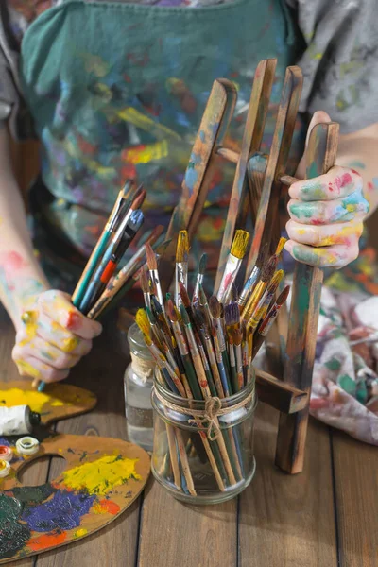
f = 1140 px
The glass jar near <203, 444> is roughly 8.6 centimeters across.
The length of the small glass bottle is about 11.1 centimeters.
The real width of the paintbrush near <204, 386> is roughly 0.6 centimeters.
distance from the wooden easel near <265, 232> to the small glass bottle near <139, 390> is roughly 18.4 centimeters
